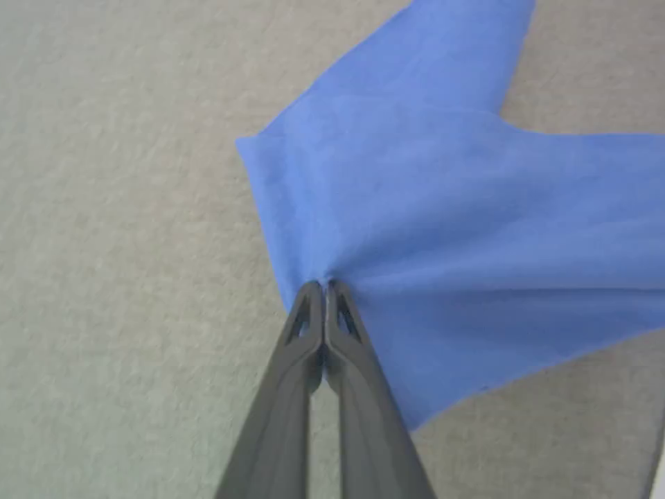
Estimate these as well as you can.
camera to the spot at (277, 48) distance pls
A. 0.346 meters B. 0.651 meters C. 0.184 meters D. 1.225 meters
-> C
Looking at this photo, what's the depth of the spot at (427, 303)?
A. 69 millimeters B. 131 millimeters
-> B
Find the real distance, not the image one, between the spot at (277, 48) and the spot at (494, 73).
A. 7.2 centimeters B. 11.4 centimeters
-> B
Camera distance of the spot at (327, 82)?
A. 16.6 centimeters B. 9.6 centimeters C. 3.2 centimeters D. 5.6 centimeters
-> A
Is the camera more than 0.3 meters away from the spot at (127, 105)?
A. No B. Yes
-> A
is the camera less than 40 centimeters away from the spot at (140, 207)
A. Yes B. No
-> A
